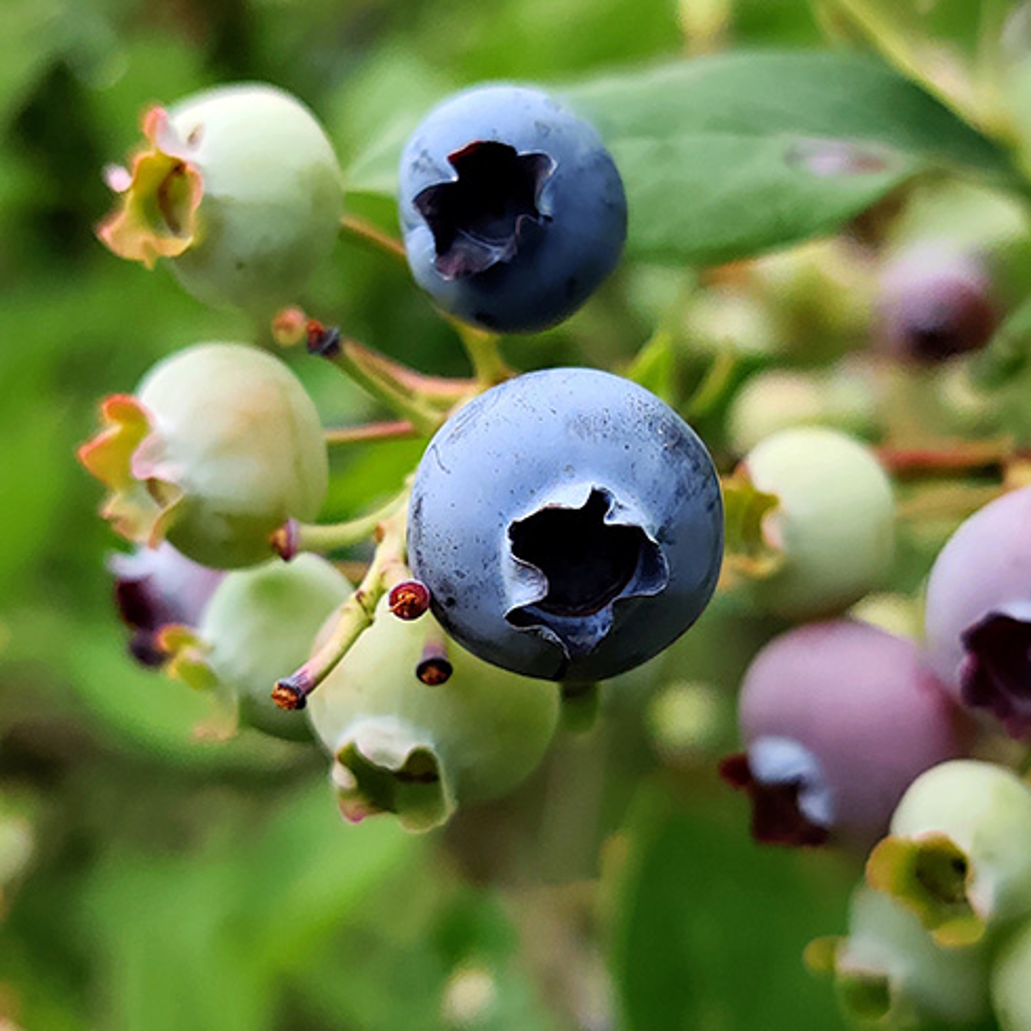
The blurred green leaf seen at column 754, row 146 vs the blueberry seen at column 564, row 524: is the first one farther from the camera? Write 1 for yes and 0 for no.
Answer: 1
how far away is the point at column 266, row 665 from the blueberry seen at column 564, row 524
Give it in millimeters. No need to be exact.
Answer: Around 25 mm, point to point.
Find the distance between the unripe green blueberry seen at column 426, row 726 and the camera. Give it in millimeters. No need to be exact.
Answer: It's 93 mm away.
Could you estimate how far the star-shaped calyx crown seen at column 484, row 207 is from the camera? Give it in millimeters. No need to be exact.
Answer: Around 94 mm.
